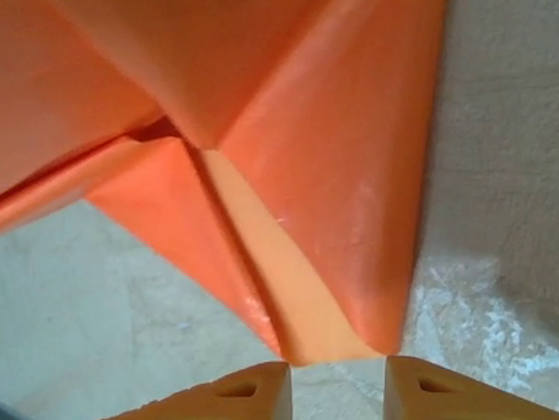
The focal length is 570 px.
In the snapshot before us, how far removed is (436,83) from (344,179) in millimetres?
23

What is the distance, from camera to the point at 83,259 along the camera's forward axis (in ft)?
0.741

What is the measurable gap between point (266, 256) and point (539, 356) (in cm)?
6.6

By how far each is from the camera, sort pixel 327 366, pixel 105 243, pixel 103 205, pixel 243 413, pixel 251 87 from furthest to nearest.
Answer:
1. pixel 105 243
2. pixel 103 205
3. pixel 327 366
4. pixel 251 87
5. pixel 243 413

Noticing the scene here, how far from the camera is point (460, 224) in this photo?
3.80 inches

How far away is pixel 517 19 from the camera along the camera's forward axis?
76 millimetres

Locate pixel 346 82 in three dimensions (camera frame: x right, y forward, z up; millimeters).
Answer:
(11, 91, 21)

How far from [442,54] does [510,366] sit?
0.188 ft

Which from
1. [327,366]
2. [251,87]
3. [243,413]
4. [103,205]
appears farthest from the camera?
[103,205]

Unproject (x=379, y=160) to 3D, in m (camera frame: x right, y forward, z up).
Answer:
(0.017, 0.095, 0.008)

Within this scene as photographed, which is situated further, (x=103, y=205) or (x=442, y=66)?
(x=103, y=205)

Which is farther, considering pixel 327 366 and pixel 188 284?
pixel 188 284

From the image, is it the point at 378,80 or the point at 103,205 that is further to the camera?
the point at 103,205

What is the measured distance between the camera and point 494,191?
89mm

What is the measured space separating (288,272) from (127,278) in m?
0.089

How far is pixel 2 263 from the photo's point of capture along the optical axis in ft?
1.009

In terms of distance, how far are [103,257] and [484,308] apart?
0.489 ft

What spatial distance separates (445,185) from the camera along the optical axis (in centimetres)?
9.6

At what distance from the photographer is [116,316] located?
0.741ft

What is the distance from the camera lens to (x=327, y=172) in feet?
0.334

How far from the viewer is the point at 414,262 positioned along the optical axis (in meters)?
0.108

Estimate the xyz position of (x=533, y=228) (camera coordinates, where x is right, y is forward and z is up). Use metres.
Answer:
(0.040, 0.087, -0.003)

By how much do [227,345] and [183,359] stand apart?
0.106 feet
